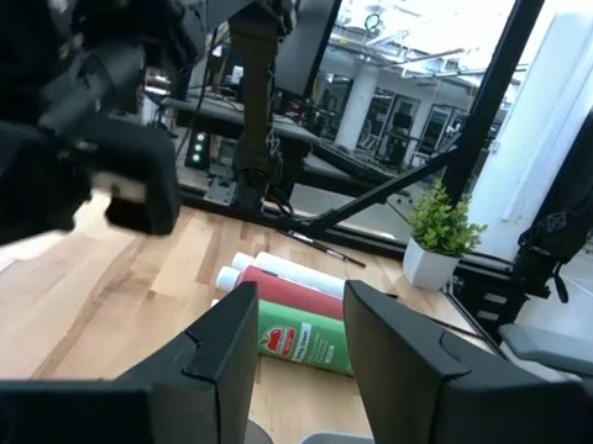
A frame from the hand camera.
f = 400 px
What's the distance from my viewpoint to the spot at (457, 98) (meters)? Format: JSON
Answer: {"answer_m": 4.52}
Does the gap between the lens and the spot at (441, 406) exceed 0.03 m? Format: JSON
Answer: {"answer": true}
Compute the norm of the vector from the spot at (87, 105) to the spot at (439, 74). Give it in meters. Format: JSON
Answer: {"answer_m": 4.84}
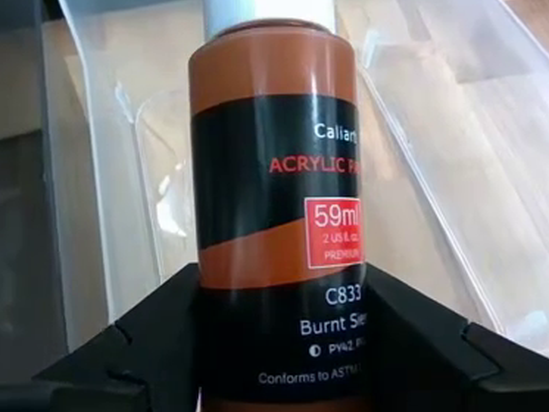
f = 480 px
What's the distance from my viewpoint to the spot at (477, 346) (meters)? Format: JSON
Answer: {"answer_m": 0.07}
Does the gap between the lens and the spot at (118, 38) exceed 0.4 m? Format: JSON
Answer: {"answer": false}
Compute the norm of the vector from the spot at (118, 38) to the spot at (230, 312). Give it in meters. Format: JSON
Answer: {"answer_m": 0.22}
